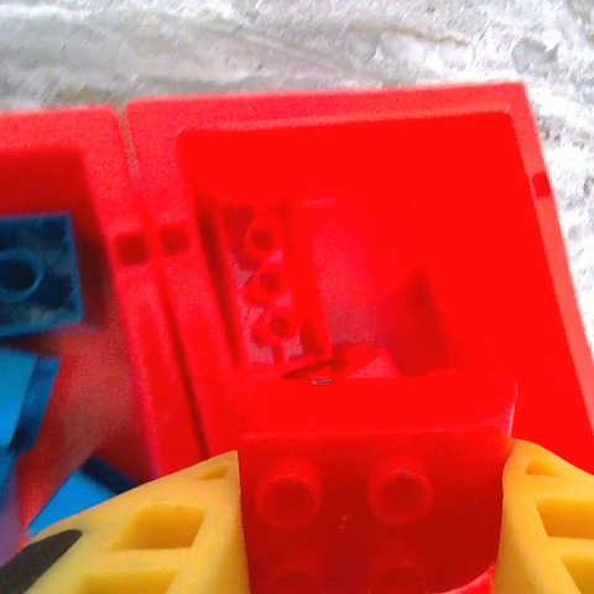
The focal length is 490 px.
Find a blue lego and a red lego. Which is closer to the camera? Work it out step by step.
Blue lego: pixel (19, 266), depth ≈ 13.7 cm
Red lego: pixel (371, 477), depth ≈ 7.1 cm
Comparison: 7.1 < 13.7
Closer: red lego
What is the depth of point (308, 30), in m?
0.217
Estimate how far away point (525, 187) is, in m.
0.153
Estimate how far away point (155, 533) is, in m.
0.065
